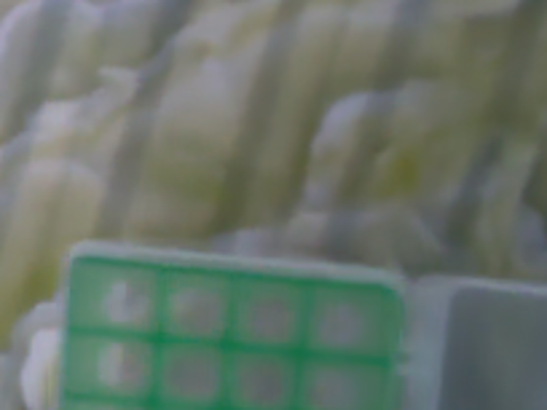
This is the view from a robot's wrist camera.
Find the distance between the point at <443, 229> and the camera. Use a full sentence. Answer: Measured from the camera, the point at <443, 229> is 17.3 inches away.
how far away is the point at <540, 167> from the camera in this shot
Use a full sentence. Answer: The point at <540, 167> is at a depth of 17.3 inches.
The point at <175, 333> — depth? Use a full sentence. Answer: The point at <175, 333> appears at a camera distance of 11.8 inches.
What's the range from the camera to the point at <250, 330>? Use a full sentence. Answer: The point at <250, 330> has a depth from the camera of 11.9 inches.
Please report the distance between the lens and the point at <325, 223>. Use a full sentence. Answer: Relative to the camera, the point at <325, 223> sits at a depth of 17.2 inches.
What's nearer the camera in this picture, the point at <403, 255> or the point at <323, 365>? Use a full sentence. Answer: Of the point at <403, 255> and the point at <323, 365>, the lower depth value goes to the point at <323, 365>.
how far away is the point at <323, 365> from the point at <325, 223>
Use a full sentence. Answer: distance from the point at <325, 223> to the point at <323, 365> is roughly 5.4 inches
